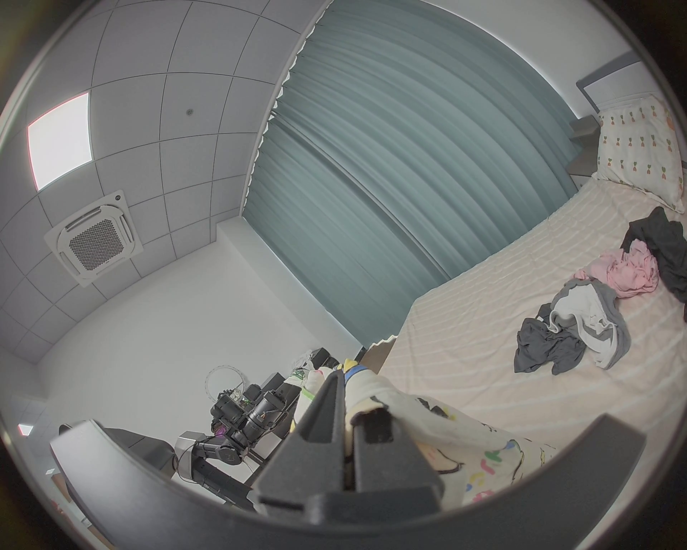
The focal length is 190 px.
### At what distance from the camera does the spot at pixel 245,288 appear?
The camera is 100.0in from the spot at pixel 245,288.

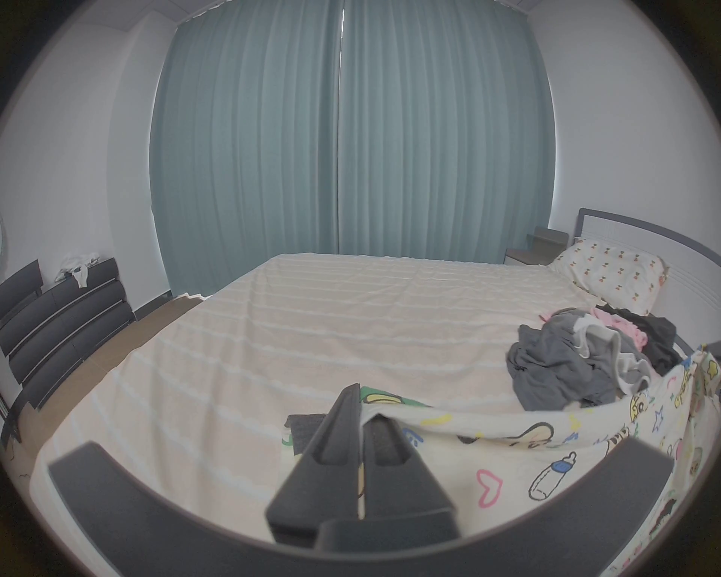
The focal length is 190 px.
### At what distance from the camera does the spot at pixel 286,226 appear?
The camera is 47.2in from the spot at pixel 286,226.

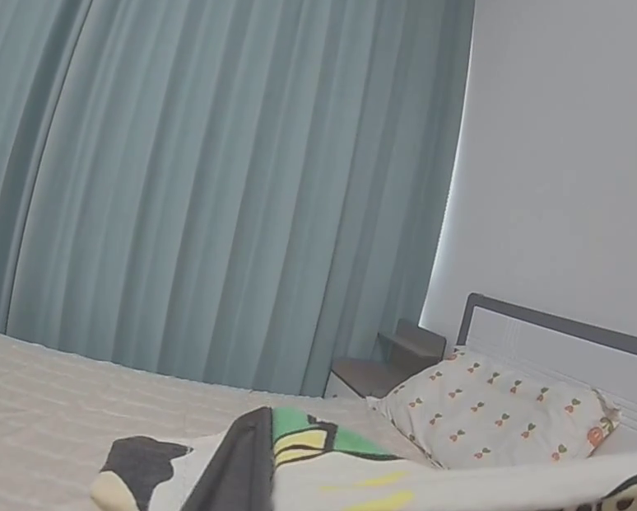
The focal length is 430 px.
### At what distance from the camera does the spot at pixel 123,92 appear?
The camera is 54.0in from the spot at pixel 123,92.

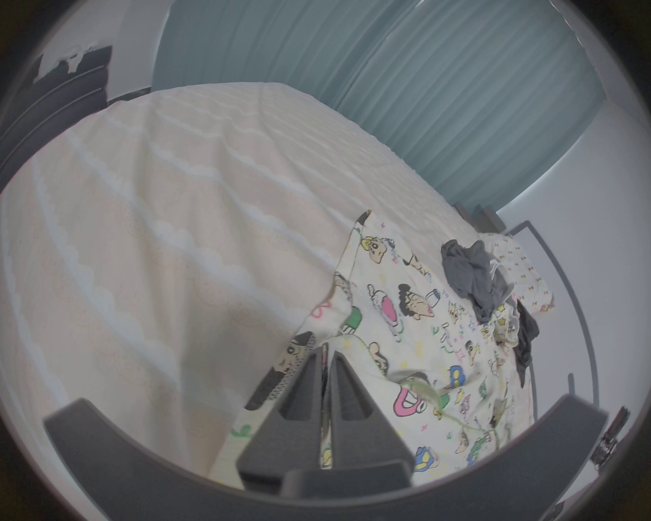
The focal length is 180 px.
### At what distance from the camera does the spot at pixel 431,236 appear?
The camera is 16.1in from the spot at pixel 431,236.

